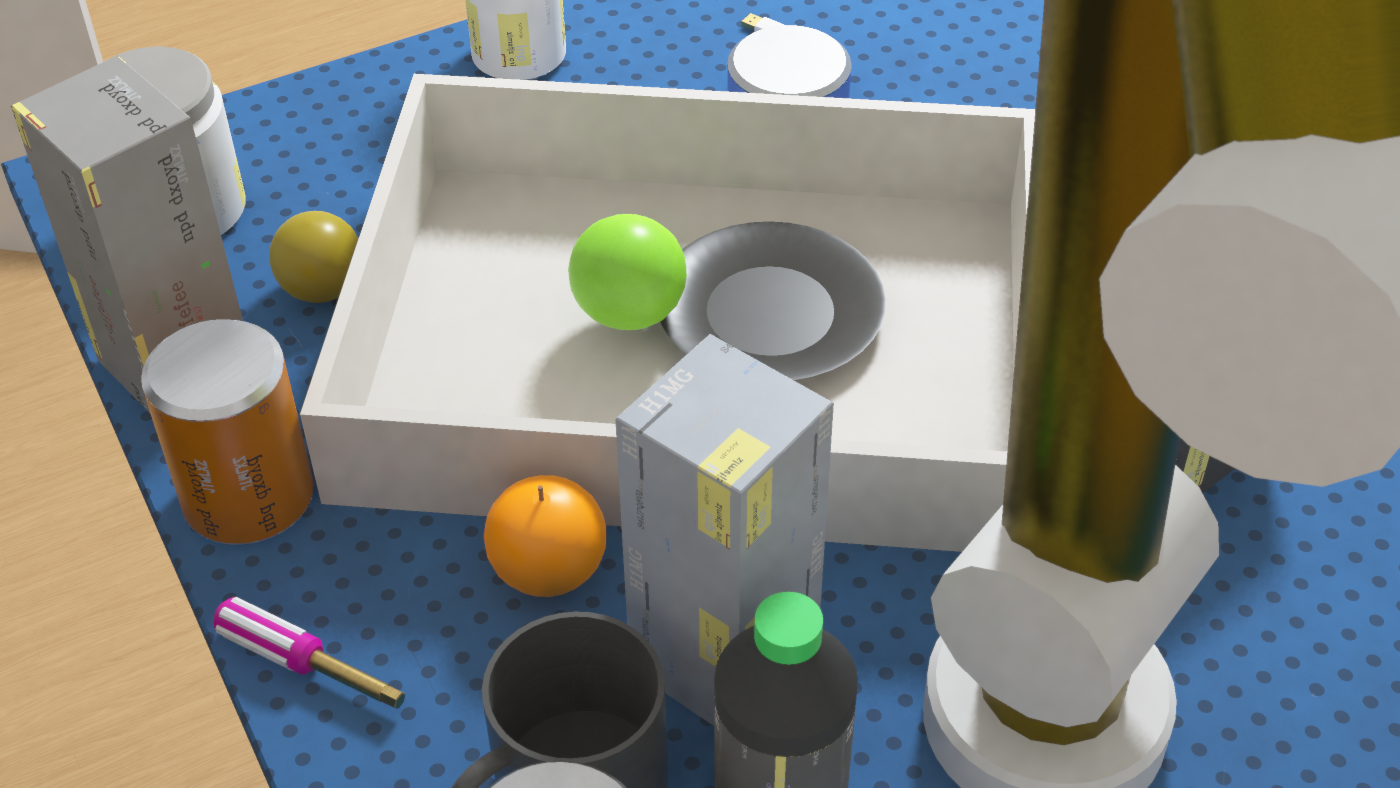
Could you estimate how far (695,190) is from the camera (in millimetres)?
1249

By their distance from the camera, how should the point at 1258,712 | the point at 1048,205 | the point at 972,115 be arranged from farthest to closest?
1. the point at 972,115
2. the point at 1258,712
3. the point at 1048,205

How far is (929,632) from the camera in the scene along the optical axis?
1.01 m

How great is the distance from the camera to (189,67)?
1174 millimetres

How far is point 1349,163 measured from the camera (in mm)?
498

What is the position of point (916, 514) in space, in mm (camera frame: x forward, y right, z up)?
(1025, 117, -65)

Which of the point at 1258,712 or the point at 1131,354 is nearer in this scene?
the point at 1131,354

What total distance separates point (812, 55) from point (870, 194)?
119 mm

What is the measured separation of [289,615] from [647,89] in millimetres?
412

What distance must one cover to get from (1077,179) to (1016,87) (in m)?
0.67

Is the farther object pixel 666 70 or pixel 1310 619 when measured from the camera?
pixel 666 70

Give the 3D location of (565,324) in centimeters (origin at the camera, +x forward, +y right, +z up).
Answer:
(116.4, -8.3, 4.3)

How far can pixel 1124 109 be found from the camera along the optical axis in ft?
2.13

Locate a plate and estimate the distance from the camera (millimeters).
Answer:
[779,297], 1173 millimeters

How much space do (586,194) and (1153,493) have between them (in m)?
0.55

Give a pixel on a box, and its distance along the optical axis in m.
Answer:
(718, 506), 0.836 m

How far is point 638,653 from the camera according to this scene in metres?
0.91

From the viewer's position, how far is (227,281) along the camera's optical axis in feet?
3.55

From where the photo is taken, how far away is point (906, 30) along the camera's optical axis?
1374mm
